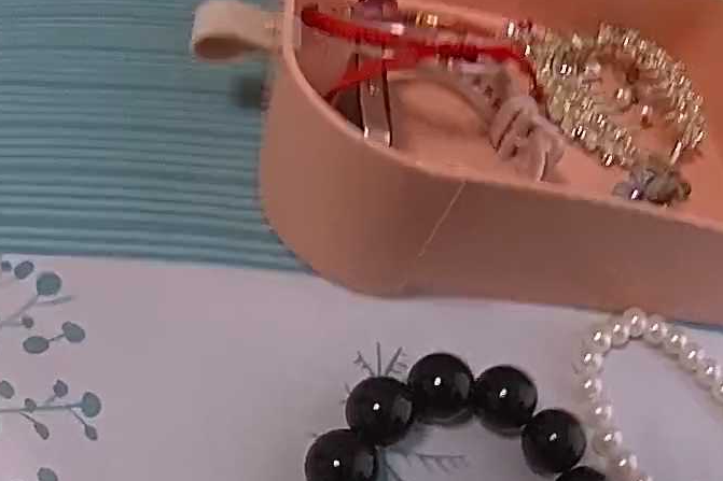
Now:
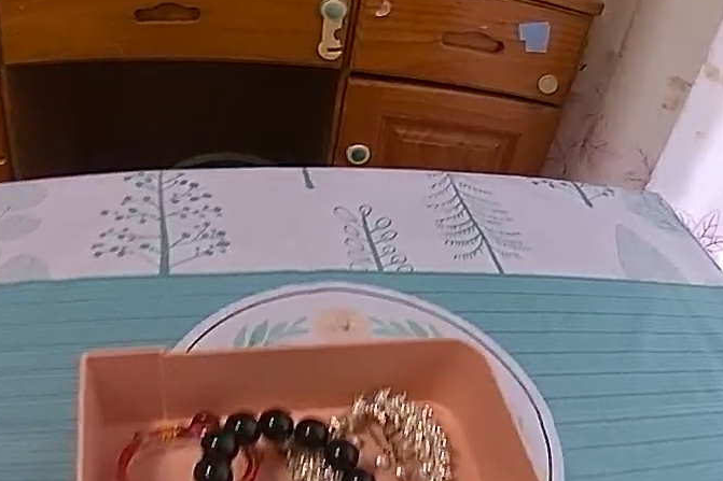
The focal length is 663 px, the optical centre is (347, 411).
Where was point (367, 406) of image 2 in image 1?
[617, 36]
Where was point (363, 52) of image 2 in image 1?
out of view
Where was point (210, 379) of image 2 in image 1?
out of view
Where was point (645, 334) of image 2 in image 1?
out of view
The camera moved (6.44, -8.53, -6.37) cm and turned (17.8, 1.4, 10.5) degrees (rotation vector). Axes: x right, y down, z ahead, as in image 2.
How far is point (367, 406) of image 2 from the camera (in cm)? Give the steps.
In image 1: (617, 36)
Lens distortion: too large to triangulate
Estimated depth: about 30.8 cm
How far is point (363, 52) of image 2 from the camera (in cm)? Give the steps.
In image 1: out of view, so can't triangulate
Estimated depth: about 81.8 cm
